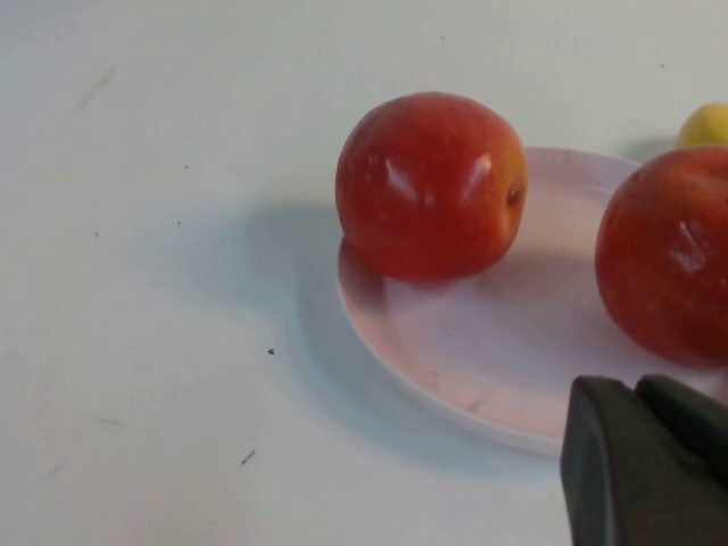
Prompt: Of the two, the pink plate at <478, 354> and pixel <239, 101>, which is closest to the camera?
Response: the pink plate at <478, 354>

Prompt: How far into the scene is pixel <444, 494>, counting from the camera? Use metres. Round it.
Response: 0.23 m

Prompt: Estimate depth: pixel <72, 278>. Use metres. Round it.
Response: 0.31 m

